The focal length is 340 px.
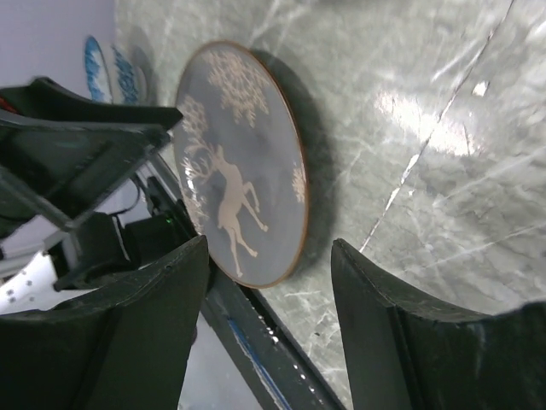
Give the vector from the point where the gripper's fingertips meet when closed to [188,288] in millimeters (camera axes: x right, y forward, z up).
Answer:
(-27, -31, -12)

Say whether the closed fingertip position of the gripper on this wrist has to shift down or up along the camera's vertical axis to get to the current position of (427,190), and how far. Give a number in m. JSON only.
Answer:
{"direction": "up", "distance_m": 0.026}

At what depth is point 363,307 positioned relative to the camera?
89 mm

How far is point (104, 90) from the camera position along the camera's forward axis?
47.8 cm

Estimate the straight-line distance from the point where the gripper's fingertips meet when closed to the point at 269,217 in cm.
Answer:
13.4

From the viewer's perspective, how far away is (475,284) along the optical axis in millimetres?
171

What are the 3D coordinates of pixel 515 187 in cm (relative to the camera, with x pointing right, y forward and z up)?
(10.5, 14.7, 0.7)

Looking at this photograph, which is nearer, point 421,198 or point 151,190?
point 421,198

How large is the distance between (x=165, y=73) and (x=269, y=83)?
0.230 metres

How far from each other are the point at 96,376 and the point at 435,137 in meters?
0.170

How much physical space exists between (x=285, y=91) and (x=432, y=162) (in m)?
0.122

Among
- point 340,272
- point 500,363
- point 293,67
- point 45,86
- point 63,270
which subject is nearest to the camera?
point 500,363

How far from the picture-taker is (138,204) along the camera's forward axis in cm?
55.0

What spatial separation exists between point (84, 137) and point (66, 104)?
0.318 ft

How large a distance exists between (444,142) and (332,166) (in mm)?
78

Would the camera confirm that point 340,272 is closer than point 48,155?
Yes

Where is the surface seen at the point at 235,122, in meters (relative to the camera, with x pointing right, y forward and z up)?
(-0.038, 0.292, 0.070)

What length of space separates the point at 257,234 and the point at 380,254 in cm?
12.2

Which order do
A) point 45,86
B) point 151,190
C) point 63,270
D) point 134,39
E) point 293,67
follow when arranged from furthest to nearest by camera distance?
point 151,190, point 134,39, point 63,270, point 45,86, point 293,67

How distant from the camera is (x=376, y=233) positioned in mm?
213

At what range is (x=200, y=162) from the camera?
1.173 feet

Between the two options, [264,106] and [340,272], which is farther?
[264,106]

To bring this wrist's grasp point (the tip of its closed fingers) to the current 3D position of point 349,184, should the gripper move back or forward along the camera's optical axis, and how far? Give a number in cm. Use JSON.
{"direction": "forward", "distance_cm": 7.2}

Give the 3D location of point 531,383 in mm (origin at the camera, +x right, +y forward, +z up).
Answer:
(26, 34, -19)

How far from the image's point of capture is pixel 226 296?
40.7 centimetres

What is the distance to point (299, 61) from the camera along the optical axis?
9.06 inches

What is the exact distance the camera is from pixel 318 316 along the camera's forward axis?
0.280 metres
